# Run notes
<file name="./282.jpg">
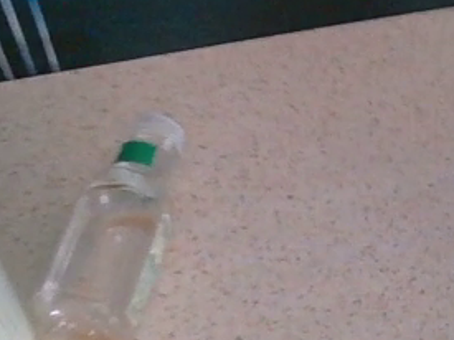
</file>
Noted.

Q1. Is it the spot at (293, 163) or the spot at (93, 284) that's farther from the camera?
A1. spot at (293, 163)

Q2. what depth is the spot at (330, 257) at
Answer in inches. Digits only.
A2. 17.9

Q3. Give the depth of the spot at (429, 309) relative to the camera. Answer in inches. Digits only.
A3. 16.9

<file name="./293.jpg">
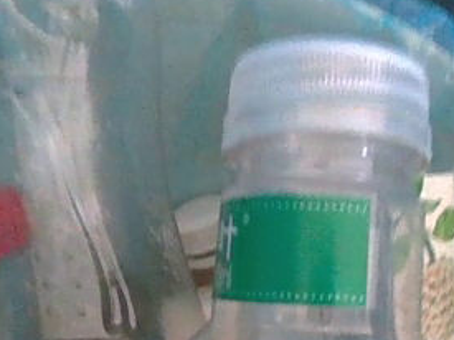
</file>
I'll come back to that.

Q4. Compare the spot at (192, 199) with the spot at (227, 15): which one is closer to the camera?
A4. spot at (227, 15)

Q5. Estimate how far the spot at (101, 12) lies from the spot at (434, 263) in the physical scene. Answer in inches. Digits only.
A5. 5.0

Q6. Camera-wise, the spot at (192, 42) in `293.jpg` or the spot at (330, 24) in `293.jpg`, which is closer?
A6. spot at (330, 24) in `293.jpg`

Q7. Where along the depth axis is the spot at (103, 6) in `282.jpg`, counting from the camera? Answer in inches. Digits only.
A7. 20.7

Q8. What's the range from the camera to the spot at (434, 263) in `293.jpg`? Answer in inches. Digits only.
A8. 6.3

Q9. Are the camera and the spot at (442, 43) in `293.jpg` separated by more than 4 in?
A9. Yep

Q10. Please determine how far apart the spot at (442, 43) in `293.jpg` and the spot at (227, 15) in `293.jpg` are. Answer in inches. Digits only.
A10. 2.6

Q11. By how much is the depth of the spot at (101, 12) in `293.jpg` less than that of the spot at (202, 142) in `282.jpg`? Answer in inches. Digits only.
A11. 12.1

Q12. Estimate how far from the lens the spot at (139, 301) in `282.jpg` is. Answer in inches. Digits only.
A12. 16.3

